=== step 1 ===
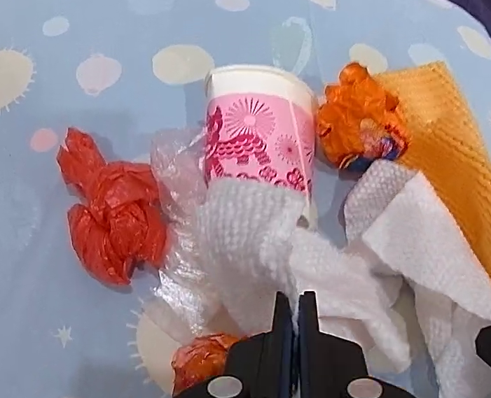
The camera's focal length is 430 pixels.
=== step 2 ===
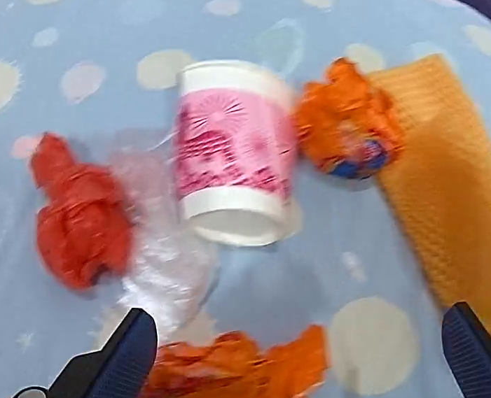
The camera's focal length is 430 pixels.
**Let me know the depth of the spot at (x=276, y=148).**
21.6 cm.

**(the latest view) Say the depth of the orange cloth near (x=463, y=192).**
19.7 cm.

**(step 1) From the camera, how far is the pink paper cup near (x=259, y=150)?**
21.9 cm.

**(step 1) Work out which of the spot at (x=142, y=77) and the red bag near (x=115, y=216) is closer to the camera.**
The red bag near (x=115, y=216).

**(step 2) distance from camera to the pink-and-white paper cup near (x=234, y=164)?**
20.1 cm.

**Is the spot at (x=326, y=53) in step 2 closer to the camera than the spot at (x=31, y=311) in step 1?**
No.

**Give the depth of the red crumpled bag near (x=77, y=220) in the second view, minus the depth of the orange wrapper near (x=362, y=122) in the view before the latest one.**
-5.3 cm.

